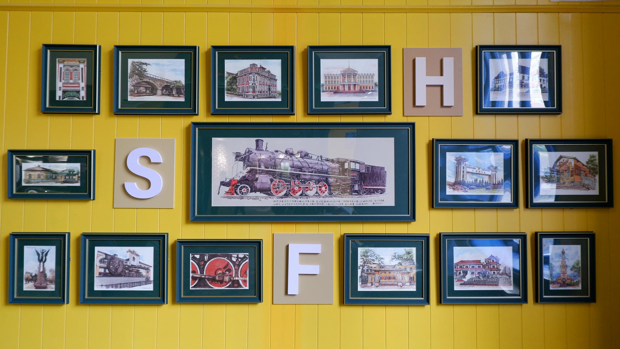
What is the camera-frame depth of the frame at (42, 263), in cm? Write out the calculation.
Edge pixels: (39, 232), (39, 303)
Real span across the view: about 29.3 cm
Span in pixels = 303 - 232 = 71 px
Focal length: about 430 px
Depth = focal length * real span / span in pixels = 430 * 29.3 / 71 = 177.5 cm
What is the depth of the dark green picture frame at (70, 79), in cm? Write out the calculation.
Edge pixels: (70, 44), (70, 113)
Real span across the view: about 33.0 cm
Span in pixels = 113 - 44 = 69 px
Depth = focal length * real span / span in pixels = 430 * 33.0 / 69 = 205.7 cm
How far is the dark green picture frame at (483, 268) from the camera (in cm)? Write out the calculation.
Edge pixels: (439, 268), (527, 268)
Real span across the view: about 36.2 cm
Span in pixels = 527 - 439 = 88 px
Depth = focal length * real span / span in pixels = 430 * 36.2 / 88 = 176.9 cm
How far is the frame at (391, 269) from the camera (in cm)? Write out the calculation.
Edge pixels: (343, 269), (429, 269)
Real span across the view: about 40.1 cm
Span in pixels = 429 - 343 = 86 px
Depth = focal length * real span / span in pixels = 430 * 40.1 / 86 = 200.5 cm
